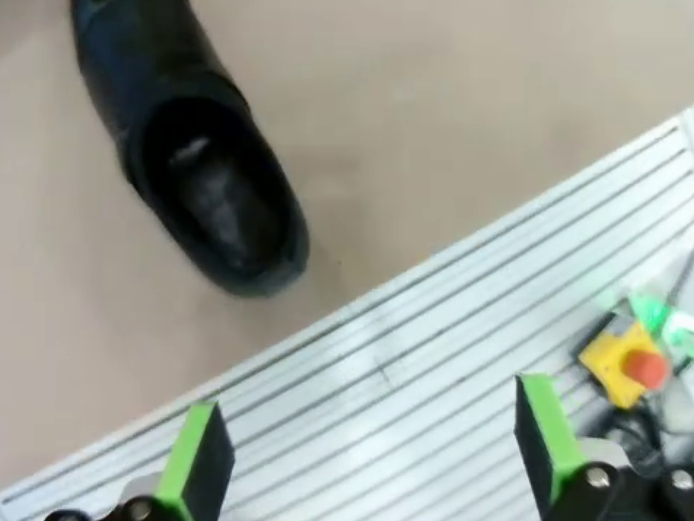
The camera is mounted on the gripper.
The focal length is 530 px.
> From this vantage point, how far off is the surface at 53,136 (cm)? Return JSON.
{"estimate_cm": 32.7}
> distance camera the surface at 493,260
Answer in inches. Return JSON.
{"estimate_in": 21.3}
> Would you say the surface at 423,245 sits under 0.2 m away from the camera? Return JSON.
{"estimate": false}
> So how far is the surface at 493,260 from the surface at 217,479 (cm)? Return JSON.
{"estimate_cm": 46.0}
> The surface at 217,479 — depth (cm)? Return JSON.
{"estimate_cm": 12.3}
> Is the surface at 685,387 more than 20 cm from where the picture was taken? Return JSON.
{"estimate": true}
